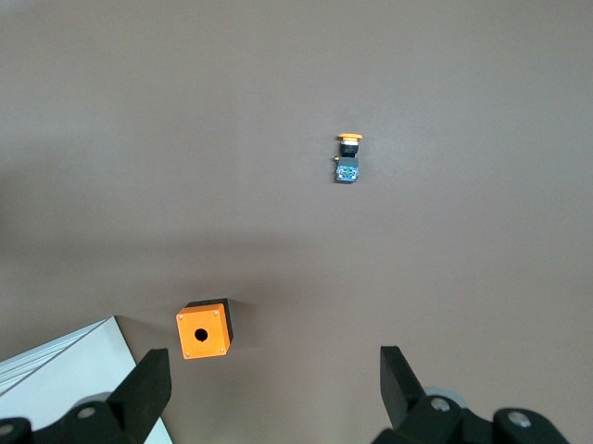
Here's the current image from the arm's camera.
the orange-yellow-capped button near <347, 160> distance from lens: 0.579 metres
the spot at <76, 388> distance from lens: 0.500 metres
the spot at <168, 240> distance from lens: 0.628 metres
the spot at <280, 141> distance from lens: 0.603 metres
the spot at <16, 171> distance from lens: 0.617 metres
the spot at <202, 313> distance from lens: 0.579 metres
